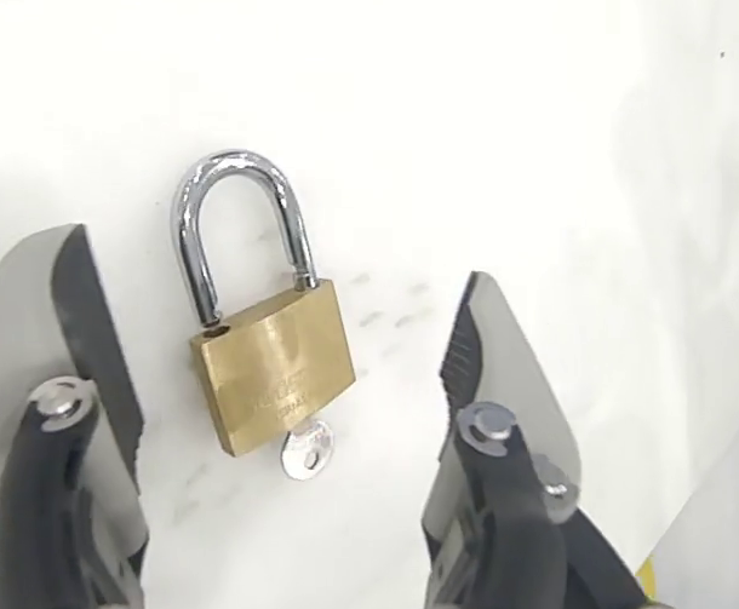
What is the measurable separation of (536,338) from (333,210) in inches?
4.93

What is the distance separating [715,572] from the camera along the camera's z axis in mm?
2481

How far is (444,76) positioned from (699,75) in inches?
8.78

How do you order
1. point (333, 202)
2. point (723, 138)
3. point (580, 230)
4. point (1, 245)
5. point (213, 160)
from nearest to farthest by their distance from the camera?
point (1, 245) < point (213, 160) < point (333, 202) < point (580, 230) < point (723, 138)

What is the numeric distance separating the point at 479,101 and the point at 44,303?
0.18m

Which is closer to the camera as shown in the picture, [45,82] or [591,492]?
[45,82]

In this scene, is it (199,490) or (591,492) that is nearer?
(199,490)

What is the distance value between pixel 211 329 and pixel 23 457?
0.254 ft

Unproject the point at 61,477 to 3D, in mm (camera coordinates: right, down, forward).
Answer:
(-42, 24, 75)

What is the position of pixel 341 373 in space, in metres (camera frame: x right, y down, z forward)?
(-0.009, 0.021, 0.177)

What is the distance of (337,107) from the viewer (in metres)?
0.18

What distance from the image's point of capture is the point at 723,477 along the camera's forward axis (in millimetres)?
2400

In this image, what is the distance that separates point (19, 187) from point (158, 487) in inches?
3.36

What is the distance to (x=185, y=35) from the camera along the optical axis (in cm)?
14.1

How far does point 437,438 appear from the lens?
227 mm

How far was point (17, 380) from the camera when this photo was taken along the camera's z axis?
0.09m

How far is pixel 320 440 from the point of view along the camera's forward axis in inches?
7.35

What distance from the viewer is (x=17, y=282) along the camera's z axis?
0.301ft

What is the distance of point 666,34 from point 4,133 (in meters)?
0.33

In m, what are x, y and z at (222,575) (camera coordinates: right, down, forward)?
(-0.044, 0.081, 0.170)

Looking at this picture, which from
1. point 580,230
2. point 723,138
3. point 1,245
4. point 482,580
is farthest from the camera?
point 723,138

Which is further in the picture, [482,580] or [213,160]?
[213,160]

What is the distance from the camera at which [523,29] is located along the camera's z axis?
232mm
